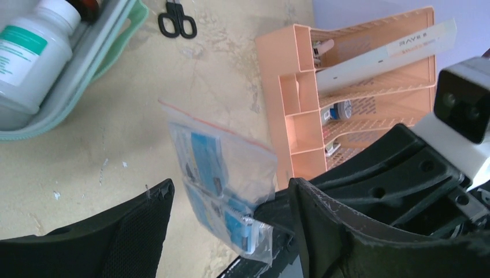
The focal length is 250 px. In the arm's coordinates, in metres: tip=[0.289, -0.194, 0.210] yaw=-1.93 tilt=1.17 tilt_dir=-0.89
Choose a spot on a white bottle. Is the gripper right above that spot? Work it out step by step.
White bottle: at (36, 53)
Where the gripper would land: (104, 173)
Gap right in the picture ≈ -0.074 m
Gap up in the picture ≈ 0.096 m
Picture right, in the arm's axes = (cos(yaw), sin(yaw)) = (cos(-1.93), sin(-1.93)) = (-0.352, -0.936)
Picture up, in the arm's axes = (-sin(yaw), cos(yaw)) = (0.936, -0.352)
Move = gap right · picture right + gap up · picture up = -0.074 · (-0.352, -0.936) + 0.096 · (0.936, -0.352) = (0.116, 0.035) m
Goal = tip + move = (0.289, -0.194) + (0.116, 0.035) = (0.405, -0.159) m
Distance to move = √(0.116² + 0.035²) = 0.121 m
Lined up (within 0.02 m)? 0.121 ≥ 0.02, so no
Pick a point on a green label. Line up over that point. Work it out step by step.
Green label: at (15, 35)
Where the gripper would land: (104, 173)
Gap right in the picture ≈ -0.086 m
Gap up in the picture ≈ 0.108 m
Picture right, in the arm's axes = (cos(yaw), sin(yaw)) = (cos(-1.93), sin(-1.93)) = (-0.352, -0.936)
Picture up, in the arm's axes = (-sin(yaw), cos(yaw)) = (0.936, -0.352)
Move = gap right · picture right + gap up · picture up = -0.086 · (-0.352, -0.936) + 0.108 · (0.936, -0.352) = (0.131, 0.042) m
Goal = tip + move = (0.289, -0.194) + (0.131, 0.042) = (0.420, -0.152) m
Distance to move = √(0.131² + 0.042²) = 0.138 m
Lined up before the move (within 0.02 m)? 0.138 ≥ 0.02, so no
